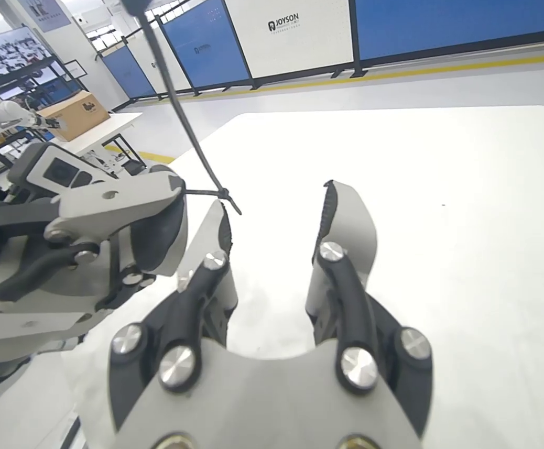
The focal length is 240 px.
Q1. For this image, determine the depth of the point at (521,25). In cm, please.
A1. Somewhere near 129.3 cm.

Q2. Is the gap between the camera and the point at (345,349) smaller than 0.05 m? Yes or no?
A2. No

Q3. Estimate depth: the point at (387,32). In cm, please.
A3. It's roughly 175.6 cm from the lens.

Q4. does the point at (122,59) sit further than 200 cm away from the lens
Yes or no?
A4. Yes

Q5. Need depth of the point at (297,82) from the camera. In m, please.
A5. I'd say 2.467 m.

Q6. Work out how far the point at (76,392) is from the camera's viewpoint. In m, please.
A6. I'd estimate 0.271 m.

